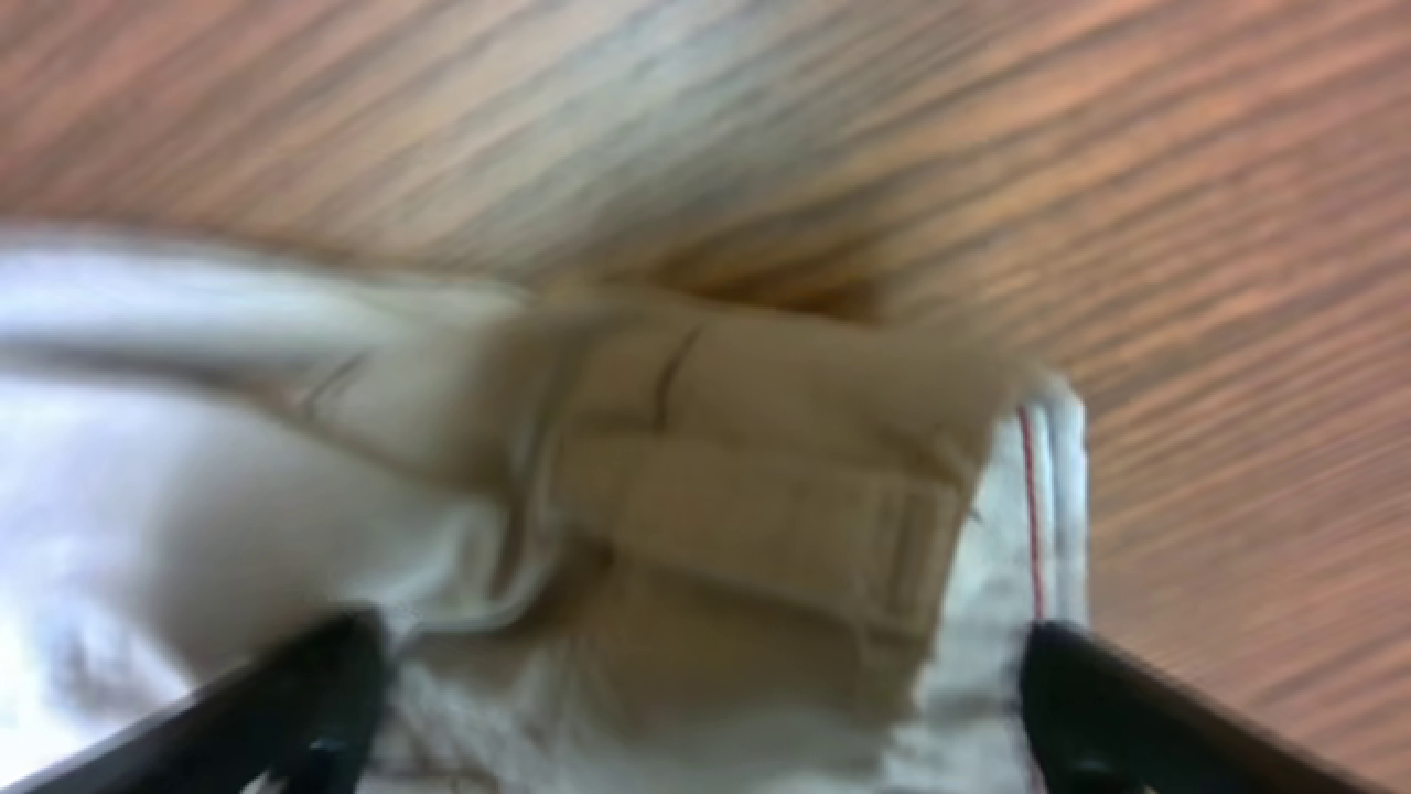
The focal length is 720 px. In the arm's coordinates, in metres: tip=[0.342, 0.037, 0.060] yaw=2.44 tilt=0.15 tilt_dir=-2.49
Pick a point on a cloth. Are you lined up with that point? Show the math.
Cloth: pixel (697, 519)
Going straight down, the gripper lands at: (692, 519)
Error right in the image ≈ 0.001 m
Error up in the image ≈ 0.000 m
Image right, in the arm's axes = (cos(yaw), sin(yaw)) = (cos(2.44), sin(2.44)) = (-0.764, 0.645)
Image up, in the arm's axes = (-sin(yaw), cos(yaw)) = (-0.645, -0.764)
Move = error right * image right + error up * image up = 0.001 * (-0.764, 0.645) + 0.000 * (-0.645, -0.764) = (-0.001, 0.001) m
Goal = tip + move = (0.342, 0.037) + (-0.001, 0.001) = (0.341, 0.038) m
Distance to move = sqrt((-0.001)^2 + 0.001^2) = 0.001 m
Lined up (within 0.02 m)? 0.001 < 0.02, so yes
